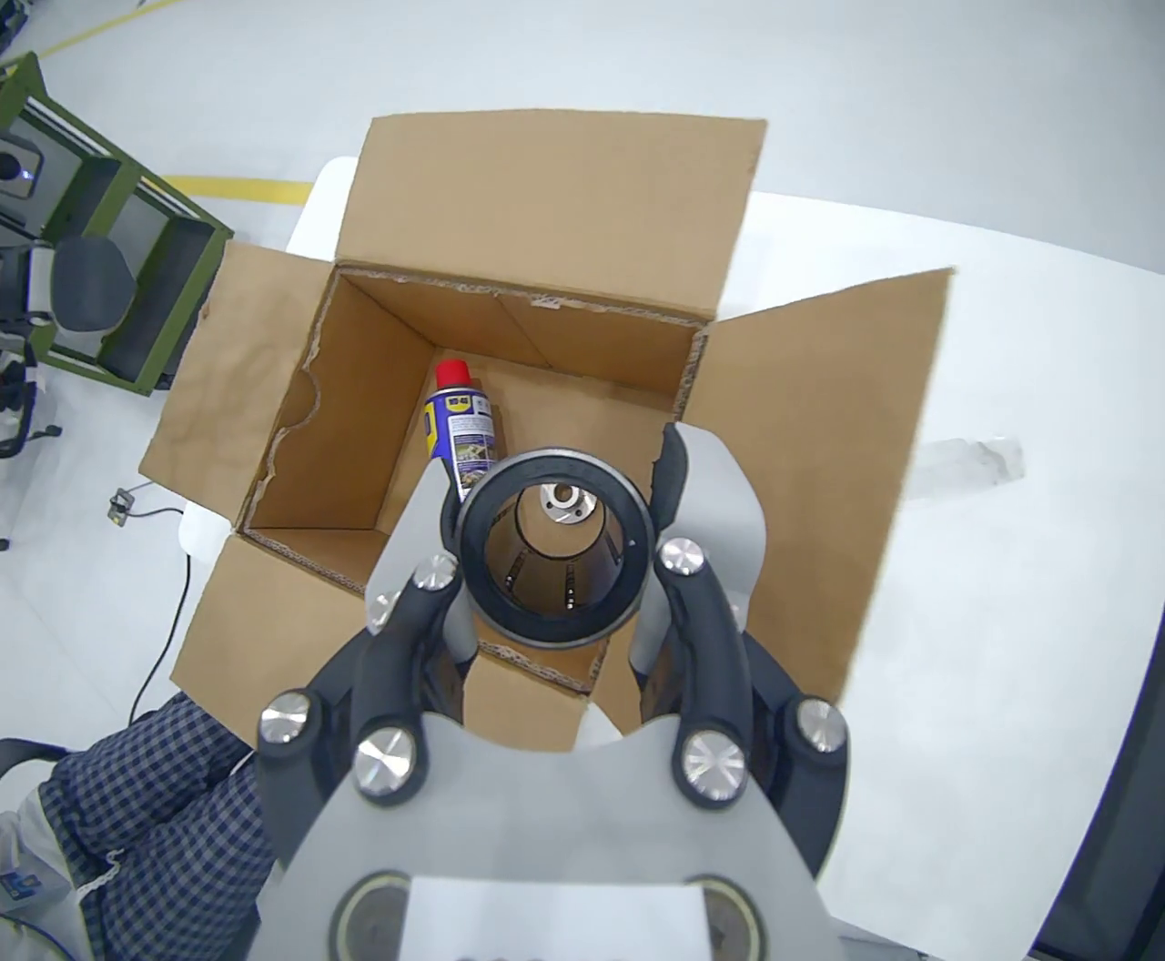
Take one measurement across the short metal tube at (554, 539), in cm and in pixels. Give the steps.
True span ≈ 5.0 cm
Edges: (529, 451), (585, 645)
Apparent span = sqrt((585 - 529)^2 + (645 - 451)^2) = 202 px
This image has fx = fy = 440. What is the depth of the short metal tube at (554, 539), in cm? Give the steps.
Distance = focal length * true span / apparent span = 440 * 5.0 / 202 = 10.9 cm
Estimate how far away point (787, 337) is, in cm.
19.2
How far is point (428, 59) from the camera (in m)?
1.53
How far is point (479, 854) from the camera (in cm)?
5.0
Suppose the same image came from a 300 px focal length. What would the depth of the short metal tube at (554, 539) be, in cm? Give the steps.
Distance = focal length * true span / apparent span = 300 * 5.0 / 202 = 7.4 cm
